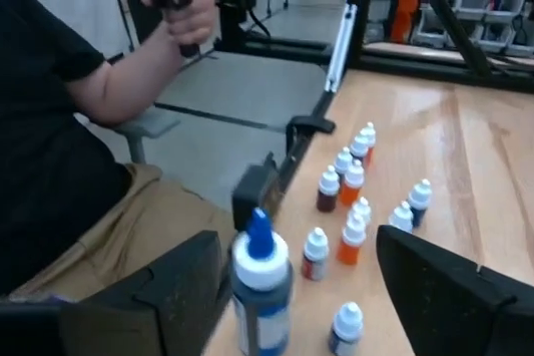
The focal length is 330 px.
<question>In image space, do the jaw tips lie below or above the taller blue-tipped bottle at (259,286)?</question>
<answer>above</answer>
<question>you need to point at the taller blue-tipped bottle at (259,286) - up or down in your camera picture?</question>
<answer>down</answer>
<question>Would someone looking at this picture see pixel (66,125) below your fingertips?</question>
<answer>no</answer>
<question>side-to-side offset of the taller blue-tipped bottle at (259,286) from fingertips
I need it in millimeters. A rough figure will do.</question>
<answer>15 mm to the left</answer>
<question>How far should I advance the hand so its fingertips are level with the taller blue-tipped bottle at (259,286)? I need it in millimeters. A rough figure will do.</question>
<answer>about 36 mm</answer>
